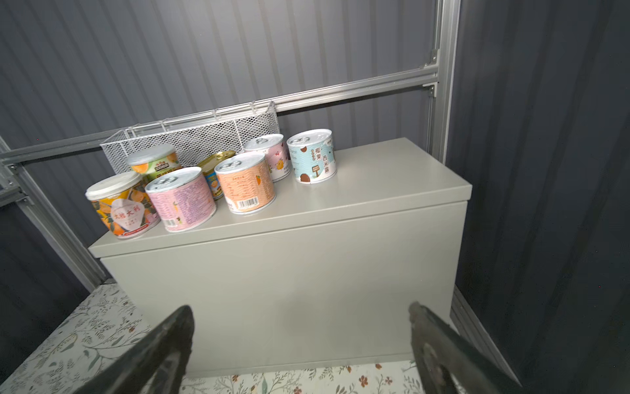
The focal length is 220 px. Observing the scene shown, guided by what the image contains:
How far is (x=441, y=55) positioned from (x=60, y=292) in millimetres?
1283

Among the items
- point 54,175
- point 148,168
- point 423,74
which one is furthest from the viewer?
point 54,175

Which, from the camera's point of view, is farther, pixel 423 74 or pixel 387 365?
pixel 423 74

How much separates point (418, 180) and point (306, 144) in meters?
0.163

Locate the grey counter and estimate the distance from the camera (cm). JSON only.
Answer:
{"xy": [374, 191], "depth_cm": 30.0}

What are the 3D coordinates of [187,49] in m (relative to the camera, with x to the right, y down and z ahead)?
(-0.265, -0.303, 0.506)

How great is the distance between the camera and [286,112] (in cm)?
56.1

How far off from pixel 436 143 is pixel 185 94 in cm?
63.7

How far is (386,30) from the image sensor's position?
0.476 metres

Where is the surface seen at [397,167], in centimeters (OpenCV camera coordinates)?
(14.7, -3.4, 34.4)

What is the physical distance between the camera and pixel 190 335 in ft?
0.301

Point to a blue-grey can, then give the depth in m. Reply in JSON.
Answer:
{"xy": [312, 160], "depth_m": 0.341}

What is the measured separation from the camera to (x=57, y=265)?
2.438 ft

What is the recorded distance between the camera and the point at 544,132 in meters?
0.294

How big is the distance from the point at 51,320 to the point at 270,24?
3.473 ft

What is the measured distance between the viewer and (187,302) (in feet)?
1.230

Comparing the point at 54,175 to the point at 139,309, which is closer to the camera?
the point at 139,309

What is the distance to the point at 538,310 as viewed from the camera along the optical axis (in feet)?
1.112

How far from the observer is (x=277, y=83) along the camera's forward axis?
530 mm
